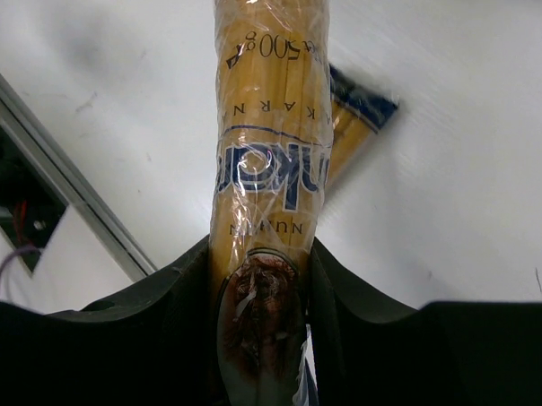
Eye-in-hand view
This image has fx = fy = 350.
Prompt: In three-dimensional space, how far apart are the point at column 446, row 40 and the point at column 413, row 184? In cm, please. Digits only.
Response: 11.7

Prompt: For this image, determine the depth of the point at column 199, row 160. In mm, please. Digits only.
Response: 369

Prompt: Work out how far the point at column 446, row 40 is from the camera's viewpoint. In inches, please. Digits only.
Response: 10.8

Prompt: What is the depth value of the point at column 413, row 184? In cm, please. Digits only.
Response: 28.5

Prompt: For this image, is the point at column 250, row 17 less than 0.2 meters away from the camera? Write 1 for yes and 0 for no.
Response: 1

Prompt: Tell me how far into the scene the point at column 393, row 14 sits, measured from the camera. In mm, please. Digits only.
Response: 290

